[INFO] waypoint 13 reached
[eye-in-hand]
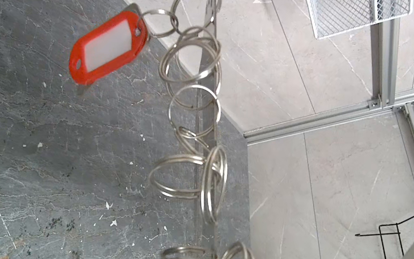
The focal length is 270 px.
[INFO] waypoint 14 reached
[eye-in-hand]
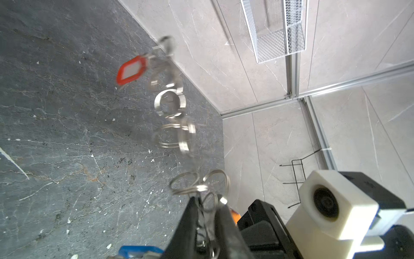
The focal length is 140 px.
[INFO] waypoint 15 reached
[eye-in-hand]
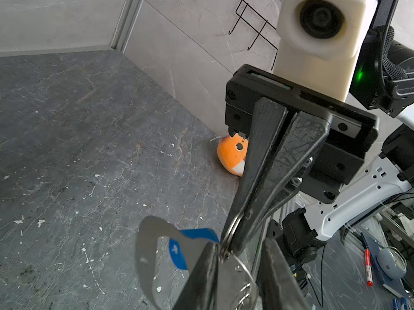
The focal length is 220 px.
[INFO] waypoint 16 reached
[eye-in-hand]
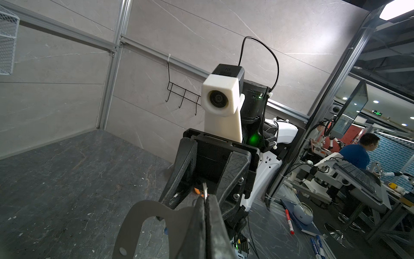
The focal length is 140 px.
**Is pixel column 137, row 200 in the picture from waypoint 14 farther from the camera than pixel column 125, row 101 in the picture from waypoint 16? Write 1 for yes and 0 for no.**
0

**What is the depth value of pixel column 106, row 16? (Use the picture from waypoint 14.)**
13.4 in

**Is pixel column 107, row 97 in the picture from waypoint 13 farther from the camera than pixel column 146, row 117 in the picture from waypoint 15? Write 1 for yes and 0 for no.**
0

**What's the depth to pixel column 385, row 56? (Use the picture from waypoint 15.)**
7.2 in

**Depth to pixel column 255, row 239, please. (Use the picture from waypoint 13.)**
32.4 in

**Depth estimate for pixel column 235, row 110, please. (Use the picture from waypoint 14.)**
36.6 in

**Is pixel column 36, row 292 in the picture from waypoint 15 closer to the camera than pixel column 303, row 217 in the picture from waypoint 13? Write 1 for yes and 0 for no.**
1

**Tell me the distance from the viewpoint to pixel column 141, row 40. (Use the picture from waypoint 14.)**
16.8 in

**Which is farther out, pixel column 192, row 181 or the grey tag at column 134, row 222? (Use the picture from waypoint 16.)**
pixel column 192, row 181

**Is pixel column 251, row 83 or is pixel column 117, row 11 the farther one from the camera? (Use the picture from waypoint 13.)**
pixel column 251, row 83

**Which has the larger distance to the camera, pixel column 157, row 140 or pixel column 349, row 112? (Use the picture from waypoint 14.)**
pixel column 349, row 112

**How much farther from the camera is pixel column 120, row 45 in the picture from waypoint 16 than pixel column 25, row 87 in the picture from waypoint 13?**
17.1 in

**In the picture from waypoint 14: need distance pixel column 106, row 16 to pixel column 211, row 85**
18.4 in

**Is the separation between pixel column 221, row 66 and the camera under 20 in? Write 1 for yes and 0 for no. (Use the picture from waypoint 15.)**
0

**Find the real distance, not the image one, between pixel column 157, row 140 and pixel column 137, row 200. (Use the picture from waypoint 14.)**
5.7 in

